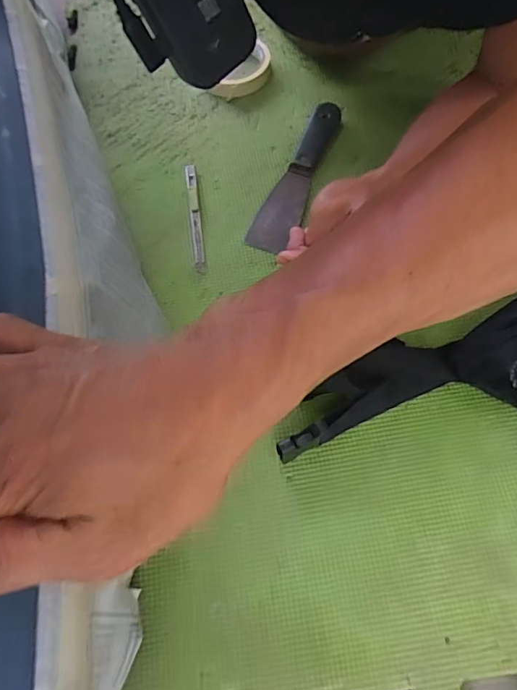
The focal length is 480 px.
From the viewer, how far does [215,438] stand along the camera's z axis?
183 mm

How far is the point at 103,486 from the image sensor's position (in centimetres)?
17.0

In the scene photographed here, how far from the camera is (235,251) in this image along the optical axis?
0.490 metres

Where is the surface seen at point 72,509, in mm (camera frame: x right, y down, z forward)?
(-64, 56, 169)

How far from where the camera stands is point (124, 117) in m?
0.585

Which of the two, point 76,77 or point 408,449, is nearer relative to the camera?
point 408,449

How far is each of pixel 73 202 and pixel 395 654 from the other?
383 millimetres

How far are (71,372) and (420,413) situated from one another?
298 mm

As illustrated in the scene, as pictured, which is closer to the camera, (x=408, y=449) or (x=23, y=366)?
(x=23, y=366)

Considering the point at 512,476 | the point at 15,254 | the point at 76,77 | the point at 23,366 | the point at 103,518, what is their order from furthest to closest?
the point at 76,77 > the point at 512,476 > the point at 15,254 > the point at 23,366 > the point at 103,518

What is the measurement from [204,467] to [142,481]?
0.023 meters

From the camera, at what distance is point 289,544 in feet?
1.220

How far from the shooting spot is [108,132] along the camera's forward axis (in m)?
0.580

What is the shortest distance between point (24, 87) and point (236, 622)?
410mm

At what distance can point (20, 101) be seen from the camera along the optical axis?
1.073 ft

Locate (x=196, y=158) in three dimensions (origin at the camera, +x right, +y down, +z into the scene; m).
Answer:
(-0.070, -0.210, 0.540)

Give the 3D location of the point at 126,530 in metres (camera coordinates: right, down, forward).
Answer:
(-0.046, 0.065, 0.173)

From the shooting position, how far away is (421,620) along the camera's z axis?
0.354 meters

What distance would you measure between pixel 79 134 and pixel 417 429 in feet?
1.282

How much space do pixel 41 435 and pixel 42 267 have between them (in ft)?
0.425

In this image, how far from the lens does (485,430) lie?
40.2 cm

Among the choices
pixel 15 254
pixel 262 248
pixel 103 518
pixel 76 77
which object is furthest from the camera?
pixel 76 77
